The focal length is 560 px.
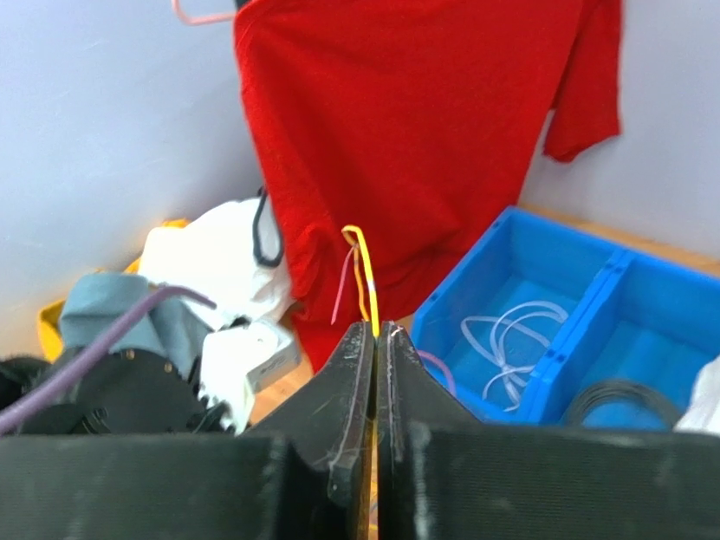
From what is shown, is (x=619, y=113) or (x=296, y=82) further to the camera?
(x=619, y=113)

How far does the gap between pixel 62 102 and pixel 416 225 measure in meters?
0.461

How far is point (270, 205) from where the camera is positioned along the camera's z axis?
0.578 metres

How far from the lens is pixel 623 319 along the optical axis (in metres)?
0.674

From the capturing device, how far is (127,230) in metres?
0.825

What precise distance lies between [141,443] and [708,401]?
16.09 inches

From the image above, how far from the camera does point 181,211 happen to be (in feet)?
2.911

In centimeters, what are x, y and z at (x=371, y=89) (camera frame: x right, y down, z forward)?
(1.1, -16.7, 51.8)

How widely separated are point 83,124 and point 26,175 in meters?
0.095

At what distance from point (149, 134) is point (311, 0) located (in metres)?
0.434

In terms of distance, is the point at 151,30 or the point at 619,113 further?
the point at 151,30

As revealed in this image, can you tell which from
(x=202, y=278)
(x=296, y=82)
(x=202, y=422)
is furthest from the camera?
(x=202, y=278)

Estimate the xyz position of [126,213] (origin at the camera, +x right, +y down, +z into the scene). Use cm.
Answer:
(-33.6, -8.1, 81.4)

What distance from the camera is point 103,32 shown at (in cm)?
70.1

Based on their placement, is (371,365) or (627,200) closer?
(371,365)

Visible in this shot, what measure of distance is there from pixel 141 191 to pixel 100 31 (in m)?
0.218

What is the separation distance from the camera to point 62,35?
666 millimetres

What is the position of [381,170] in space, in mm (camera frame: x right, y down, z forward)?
(23, -103, 578)

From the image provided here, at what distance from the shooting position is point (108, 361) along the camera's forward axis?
0.949ft

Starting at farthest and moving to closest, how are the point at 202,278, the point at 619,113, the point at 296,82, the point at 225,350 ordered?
the point at 202,278
the point at 619,113
the point at 296,82
the point at 225,350

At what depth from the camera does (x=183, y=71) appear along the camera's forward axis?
31.70 inches

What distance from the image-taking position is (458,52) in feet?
1.779

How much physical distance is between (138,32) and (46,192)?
23.9 centimetres
